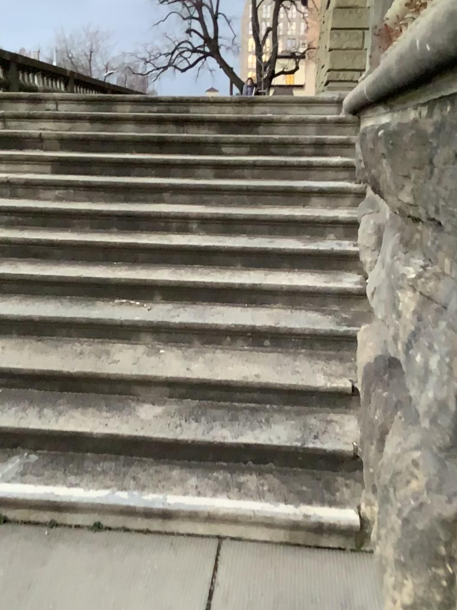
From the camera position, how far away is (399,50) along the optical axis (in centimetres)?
187

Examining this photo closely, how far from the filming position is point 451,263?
1.63 meters

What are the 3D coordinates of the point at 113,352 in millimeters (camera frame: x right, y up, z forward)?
(-567, -232, 3414)

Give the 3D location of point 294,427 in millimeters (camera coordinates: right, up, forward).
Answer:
(284, -530, 3002)

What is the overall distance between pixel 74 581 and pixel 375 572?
3.31 feet

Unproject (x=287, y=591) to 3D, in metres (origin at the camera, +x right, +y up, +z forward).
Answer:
(0.20, -0.97, 2.33)

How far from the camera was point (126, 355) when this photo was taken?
11.1ft

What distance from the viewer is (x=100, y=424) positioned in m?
3.00

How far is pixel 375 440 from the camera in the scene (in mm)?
2376

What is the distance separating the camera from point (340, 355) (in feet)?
11.1

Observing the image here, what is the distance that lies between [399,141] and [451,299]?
0.76 metres

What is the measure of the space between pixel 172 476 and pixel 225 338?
92 centimetres

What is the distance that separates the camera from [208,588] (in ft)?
7.65

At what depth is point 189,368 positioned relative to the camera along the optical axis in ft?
10.9

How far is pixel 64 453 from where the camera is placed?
2.91 meters

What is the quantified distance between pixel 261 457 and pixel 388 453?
915mm
